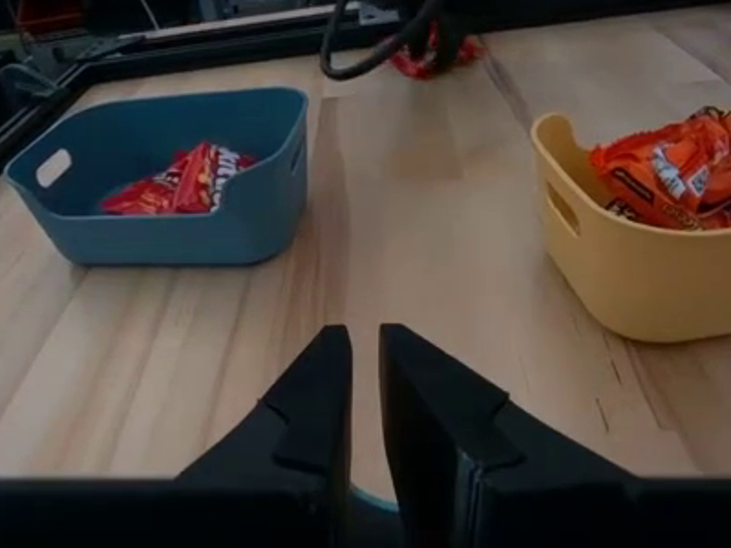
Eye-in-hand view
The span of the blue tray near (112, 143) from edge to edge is 15.6 cm.
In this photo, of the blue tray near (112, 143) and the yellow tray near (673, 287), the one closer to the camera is the yellow tray.
